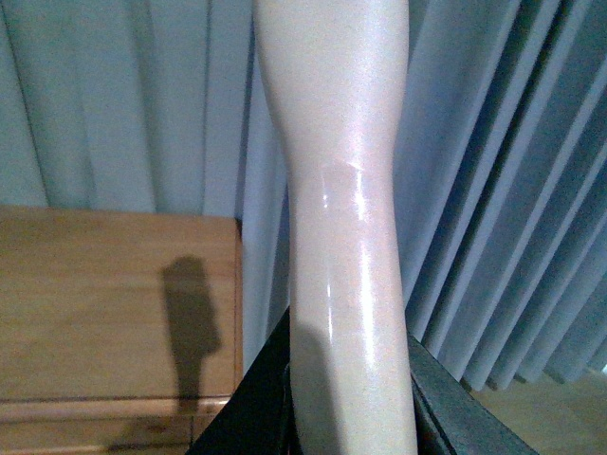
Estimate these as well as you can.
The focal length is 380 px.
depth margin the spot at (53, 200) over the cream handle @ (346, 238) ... 0.640 m
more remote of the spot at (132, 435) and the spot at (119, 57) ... the spot at (119, 57)
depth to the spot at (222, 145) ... 0.673 m
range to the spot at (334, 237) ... 0.072 m
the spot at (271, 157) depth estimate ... 0.645 m
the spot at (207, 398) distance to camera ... 0.416 m
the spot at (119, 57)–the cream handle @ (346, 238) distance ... 0.660 m
